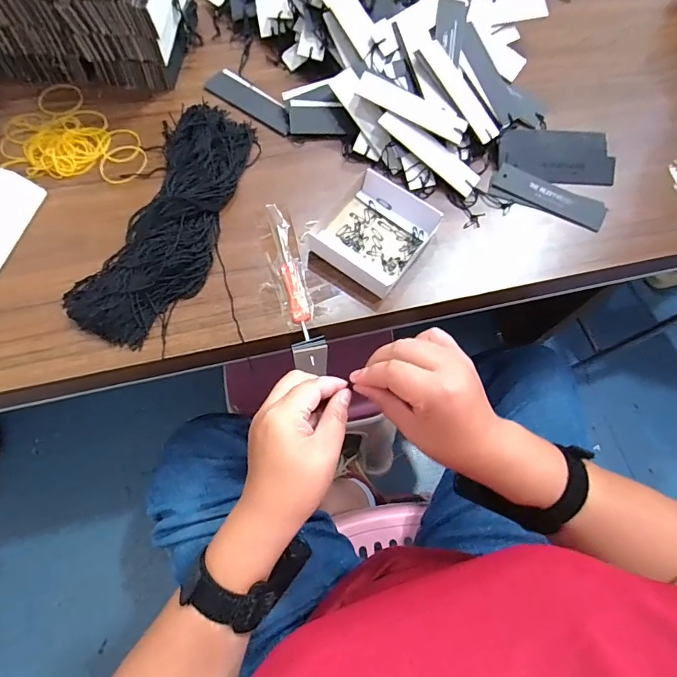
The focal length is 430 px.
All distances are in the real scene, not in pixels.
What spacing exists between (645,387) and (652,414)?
0.236 ft

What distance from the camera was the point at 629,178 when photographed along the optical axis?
48.9cm

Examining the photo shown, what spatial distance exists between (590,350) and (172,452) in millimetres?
1111

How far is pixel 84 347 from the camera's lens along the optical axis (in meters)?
0.394

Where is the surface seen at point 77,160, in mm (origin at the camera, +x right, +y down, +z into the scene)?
(-285, -194, 469)

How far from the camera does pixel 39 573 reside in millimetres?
993

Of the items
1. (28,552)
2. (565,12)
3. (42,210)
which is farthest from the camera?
(28,552)

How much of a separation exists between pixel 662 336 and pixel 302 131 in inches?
50.21

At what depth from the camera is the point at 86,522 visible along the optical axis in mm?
1023

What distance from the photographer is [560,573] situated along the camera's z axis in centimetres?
24.8

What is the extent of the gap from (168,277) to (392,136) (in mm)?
281

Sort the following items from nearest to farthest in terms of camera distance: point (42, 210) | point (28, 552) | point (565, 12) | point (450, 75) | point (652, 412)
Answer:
1. point (42, 210)
2. point (450, 75)
3. point (565, 12)
4. point (28, 552)
5. point (652, 412)

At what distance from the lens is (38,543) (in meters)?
1.014

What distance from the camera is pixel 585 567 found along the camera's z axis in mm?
253

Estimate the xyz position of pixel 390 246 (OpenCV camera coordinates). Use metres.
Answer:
(0.054, -0.097, 0.449)

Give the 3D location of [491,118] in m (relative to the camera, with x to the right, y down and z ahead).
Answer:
(0.179, -0.256, 0.498)

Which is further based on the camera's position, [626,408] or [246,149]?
[626,408]

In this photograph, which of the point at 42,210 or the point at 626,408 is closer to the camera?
the point at 42,210

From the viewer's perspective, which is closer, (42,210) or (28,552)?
(42,210)

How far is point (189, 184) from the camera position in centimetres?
44.2

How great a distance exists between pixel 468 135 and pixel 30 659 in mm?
1321

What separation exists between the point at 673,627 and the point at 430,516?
0.379m

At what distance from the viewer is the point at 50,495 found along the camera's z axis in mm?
1042
